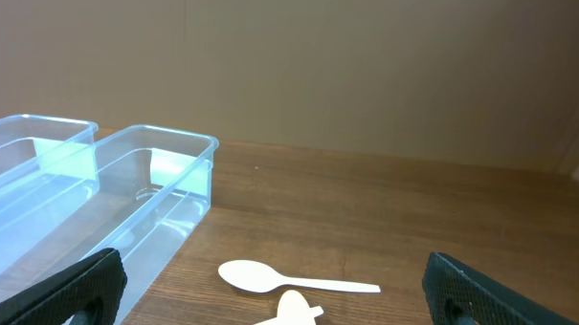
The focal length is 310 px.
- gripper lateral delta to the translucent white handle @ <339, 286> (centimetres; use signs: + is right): +6.7
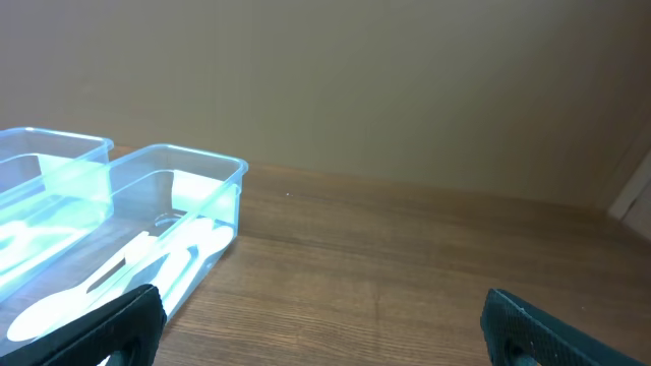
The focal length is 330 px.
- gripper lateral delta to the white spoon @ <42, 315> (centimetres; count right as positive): -24.4
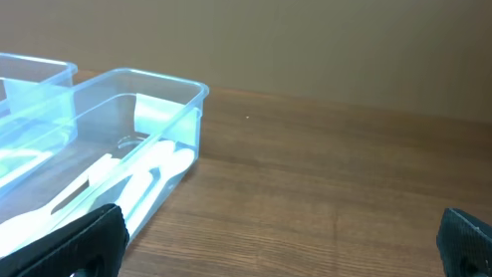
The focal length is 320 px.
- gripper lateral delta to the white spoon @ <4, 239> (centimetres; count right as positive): -24.4
